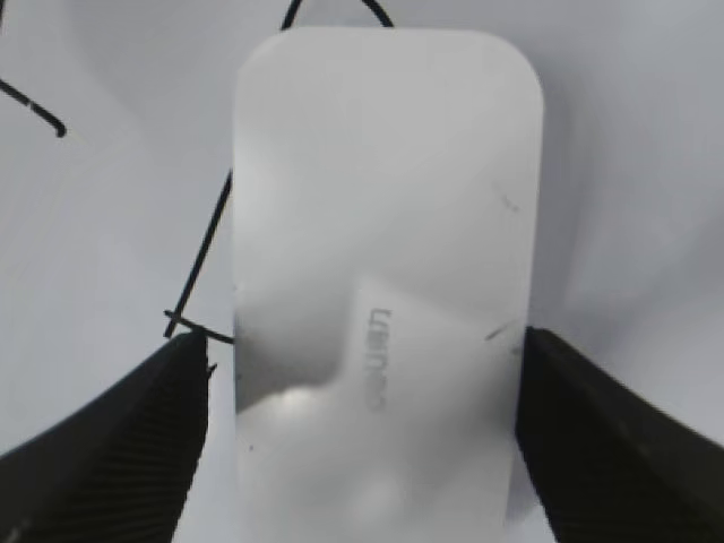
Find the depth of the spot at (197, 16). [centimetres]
That's 13.5 centimetres.
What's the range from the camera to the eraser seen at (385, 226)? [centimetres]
I'd estimate 11.0 centimetres.
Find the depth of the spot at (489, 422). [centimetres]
Roughly 11.7 centimetres.
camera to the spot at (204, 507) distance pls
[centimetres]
Maybe 17.2 centimetres.
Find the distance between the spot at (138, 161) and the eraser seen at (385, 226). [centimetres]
Around 7.4 centimetres, point to point.
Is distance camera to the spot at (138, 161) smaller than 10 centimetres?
no
